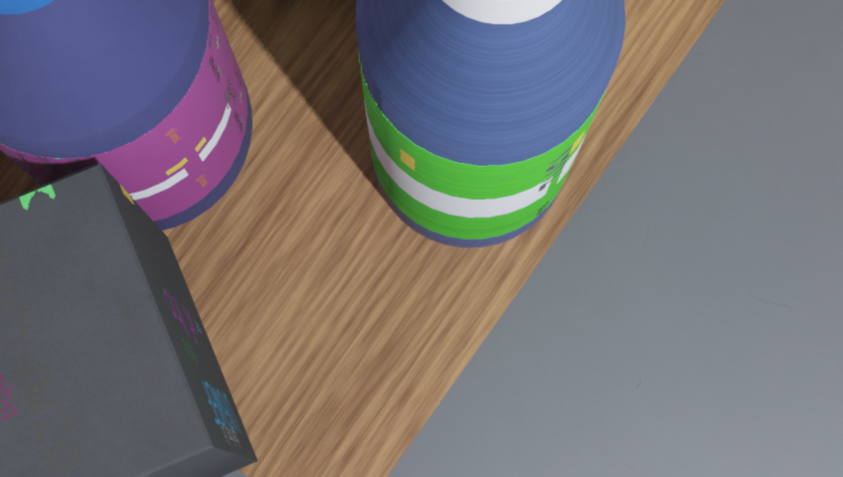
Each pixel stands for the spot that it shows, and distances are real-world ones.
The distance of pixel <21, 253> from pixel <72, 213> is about 14 mm.
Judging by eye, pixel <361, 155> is 443 mm from the camera.
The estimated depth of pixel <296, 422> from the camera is 430 mm.
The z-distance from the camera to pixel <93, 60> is 317 mm.
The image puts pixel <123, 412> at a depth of 333 mm.
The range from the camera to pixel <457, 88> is 303 mm.
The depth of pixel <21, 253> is 339 mm.
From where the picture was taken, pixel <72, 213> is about 341 mm away.
